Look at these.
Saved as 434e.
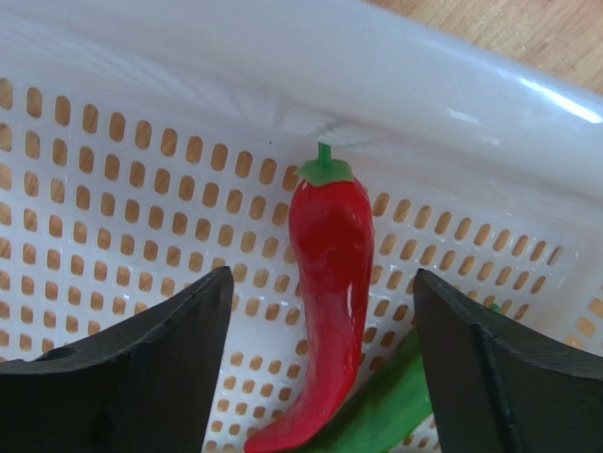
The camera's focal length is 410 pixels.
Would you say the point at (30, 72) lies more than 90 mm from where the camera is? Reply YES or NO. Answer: YES
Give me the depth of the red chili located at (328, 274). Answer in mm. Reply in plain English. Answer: 139 mm, roughly.
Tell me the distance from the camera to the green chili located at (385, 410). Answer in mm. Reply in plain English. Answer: Around 184 mm.
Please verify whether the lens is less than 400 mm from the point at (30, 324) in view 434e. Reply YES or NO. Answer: YES
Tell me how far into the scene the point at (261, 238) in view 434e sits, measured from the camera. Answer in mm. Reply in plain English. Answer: Maybe 174 mm.
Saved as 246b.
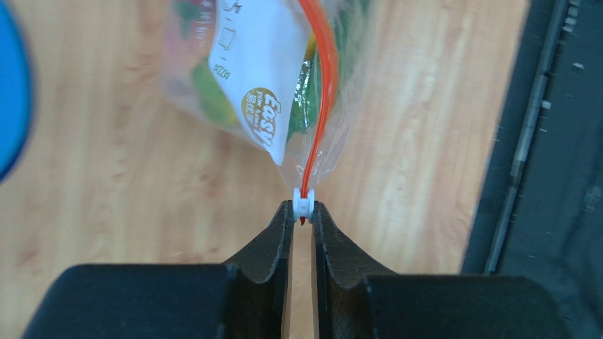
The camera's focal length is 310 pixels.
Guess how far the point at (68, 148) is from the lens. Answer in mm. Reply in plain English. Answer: Roughly 319 mm.
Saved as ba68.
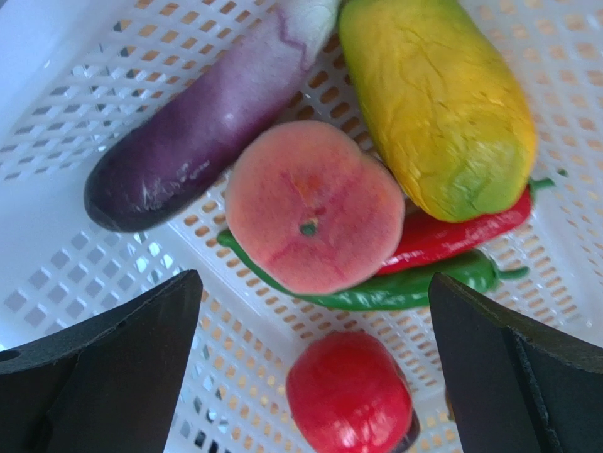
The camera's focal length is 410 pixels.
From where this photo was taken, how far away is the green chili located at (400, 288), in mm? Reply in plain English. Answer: 234 mm, roughly.
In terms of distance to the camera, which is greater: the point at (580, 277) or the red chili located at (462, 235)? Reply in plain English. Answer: The point at (580, 277) is further away.
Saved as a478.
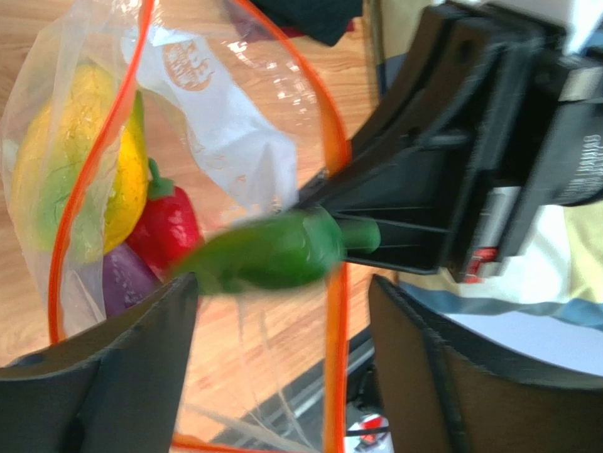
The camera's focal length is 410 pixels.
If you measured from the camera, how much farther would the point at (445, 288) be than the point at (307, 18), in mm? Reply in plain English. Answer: Depth difference is 177 mm.
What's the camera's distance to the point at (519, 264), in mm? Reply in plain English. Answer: Close to 559 mm.
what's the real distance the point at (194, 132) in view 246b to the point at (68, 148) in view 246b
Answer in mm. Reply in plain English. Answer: I get 138 mm.
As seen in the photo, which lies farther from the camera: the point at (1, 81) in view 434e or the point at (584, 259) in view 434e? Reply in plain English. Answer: The point at (584, 259) in view 434e is further.
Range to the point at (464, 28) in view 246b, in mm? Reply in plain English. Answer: Depth: 289 mm.
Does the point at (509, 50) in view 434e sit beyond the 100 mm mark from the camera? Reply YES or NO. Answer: YES
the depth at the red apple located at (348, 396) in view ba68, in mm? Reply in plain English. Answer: 227 mm.
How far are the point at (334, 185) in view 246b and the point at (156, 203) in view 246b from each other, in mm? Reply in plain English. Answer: Roughly 188 mm in a straight line.
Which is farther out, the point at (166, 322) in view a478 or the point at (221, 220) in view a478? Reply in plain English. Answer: The point at (221, 220) in view a478 is more distant.
